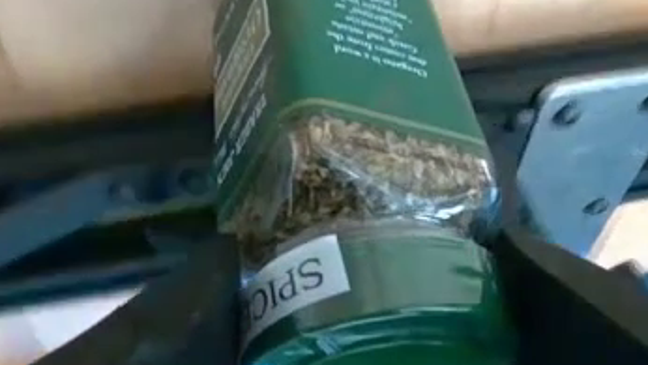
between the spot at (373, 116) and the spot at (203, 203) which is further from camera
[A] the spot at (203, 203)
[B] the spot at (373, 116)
A
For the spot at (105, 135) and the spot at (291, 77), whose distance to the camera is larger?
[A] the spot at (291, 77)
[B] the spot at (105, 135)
B
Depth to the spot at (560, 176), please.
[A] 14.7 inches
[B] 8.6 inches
B
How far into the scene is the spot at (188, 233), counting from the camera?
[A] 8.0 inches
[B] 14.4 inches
A
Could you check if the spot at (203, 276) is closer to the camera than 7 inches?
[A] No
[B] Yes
B
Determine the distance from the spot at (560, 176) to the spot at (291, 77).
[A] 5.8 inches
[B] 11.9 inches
A
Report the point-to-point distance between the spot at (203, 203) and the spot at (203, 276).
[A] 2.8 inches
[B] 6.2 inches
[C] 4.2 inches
C
